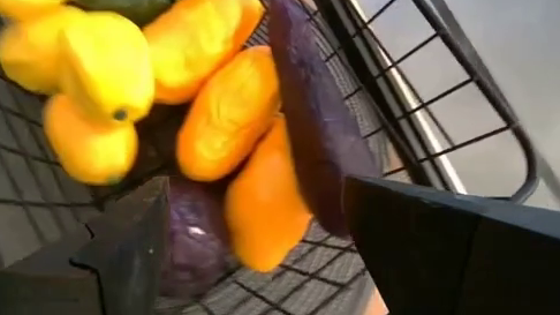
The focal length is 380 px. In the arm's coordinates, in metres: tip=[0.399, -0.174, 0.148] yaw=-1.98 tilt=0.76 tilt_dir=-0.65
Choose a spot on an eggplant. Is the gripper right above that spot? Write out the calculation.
Eggplant: at (197, 240)
Going straight down, the gripper lands at: (203, 228)
Offset right in the picture ≈ -0.004 m
Offset up in the picture ≈ -0.007 m
Picture right, in the arm's axes = (cos(yaw), sin(yaw)) = (cos(-1.98), sin(-1.98)) = (-0.398, -0.917)
Picture up, in the arm's axes = (-sin(yaw), cos(yaw)) = (0.917, -0.398)
Move = offset right × picture right + offset up × picture up = -0.004 × (-0.398, -0.917) + (-0.007) × (0.917, -0.398) = (-0.005, 0.006) m
Goal = tip + move = (0.399, -0.174) + (-0.005, 0.006) = (0.394, -0.168) m
Length of the move = √((-0.005)² + 0.006²) = 0.008 m
Lined up (within 0.02 m)? 0.008 < 0.02, so yes
